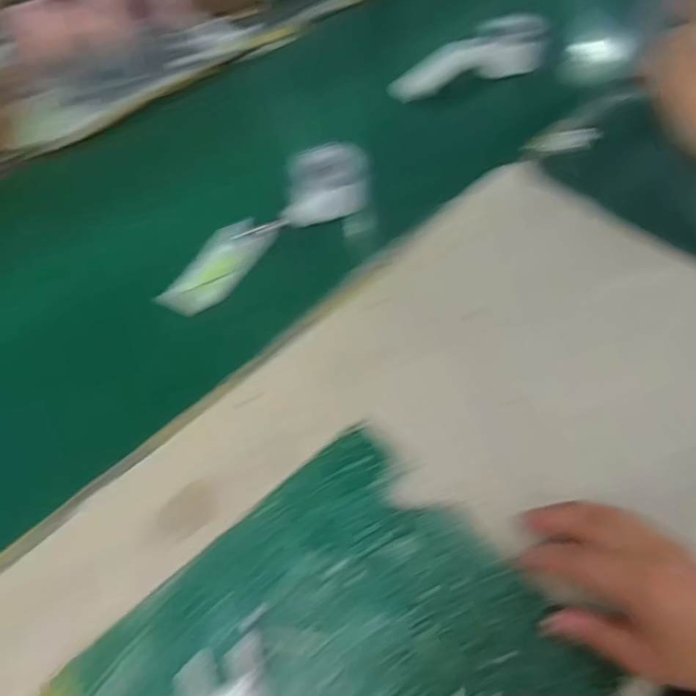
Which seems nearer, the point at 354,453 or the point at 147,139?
the point at 354,453

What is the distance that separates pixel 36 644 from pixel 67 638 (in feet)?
0.057

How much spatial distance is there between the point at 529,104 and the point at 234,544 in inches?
37.51

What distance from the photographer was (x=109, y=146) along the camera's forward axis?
773mm

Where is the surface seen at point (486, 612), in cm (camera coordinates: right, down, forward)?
(8.6, 16.5, 34.2)

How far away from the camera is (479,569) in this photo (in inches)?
14.01

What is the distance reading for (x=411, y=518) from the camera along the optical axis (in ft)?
1.230

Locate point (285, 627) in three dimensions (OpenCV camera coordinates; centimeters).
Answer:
(-3.9, 17.3, 33.8)

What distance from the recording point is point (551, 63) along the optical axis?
0.939 meters

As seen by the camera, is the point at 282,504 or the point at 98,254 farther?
the point at 98,254

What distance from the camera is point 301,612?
34.4 cm

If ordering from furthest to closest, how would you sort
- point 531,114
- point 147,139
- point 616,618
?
point 531,114 > point 147,139 > point 616,618

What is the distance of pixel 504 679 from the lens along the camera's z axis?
32.3 cm

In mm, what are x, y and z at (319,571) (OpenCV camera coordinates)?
(-19, 146, 358)

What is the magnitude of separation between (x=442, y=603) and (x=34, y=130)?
68.0 centimetres

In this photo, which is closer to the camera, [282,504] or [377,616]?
[377,616]

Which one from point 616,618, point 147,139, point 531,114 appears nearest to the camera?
point 616,618

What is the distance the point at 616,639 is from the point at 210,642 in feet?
0.778

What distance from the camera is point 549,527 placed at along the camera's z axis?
0.360m

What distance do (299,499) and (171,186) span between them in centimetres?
64.3

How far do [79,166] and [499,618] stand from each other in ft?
2.505

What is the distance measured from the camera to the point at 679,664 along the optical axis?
29.8cm

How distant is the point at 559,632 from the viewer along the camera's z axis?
329 mm
